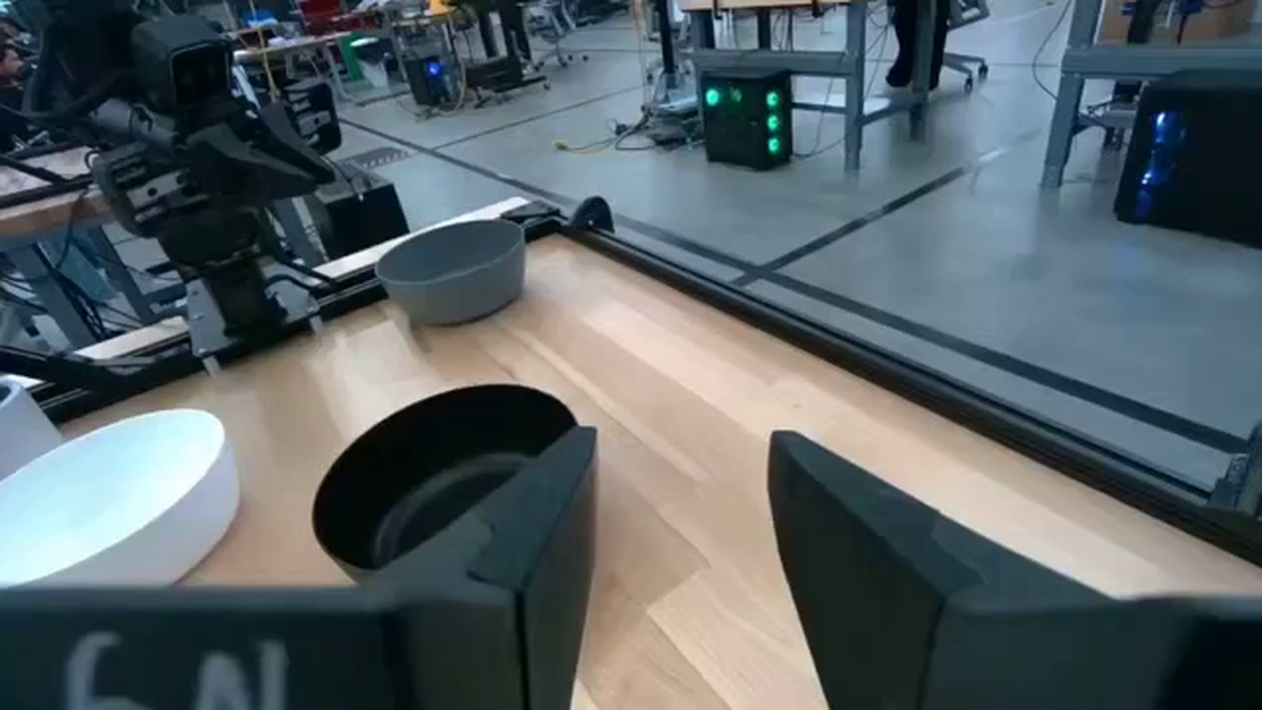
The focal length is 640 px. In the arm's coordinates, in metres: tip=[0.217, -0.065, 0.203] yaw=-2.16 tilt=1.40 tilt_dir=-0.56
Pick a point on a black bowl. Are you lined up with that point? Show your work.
Black bowl: pixel (448, 446)
Spot straight below the gripper: below the image
Gap right in the image ~ -0.176 m
Gap up in the image ~ 0.266 m
Image right, in the arm's axes = (cos(yaw), sin(yaw)) = (cos(-2.16), sin(-2.16)) = (-0.556, -0.831)
Image up, in the arm's axes = (-sin(yaw), cos(yaw)) = (0.831, -0.556)
Move = gap right * image right + gap up * image up = -0.176 * (-0.556, -0.831) + 0.266 * (0.831, -0.556) = (0.319, -0.002) m
Goal = tip + move = (0.217, -0.065) + (0.319, -0.002) = (0.536, -0.067) m
Distance to move = sqrt(0.319**2 + (-0.002)**2) = 0.319 m
Lined up (within 0.02 m)? 0.319 >= 0.02, so no
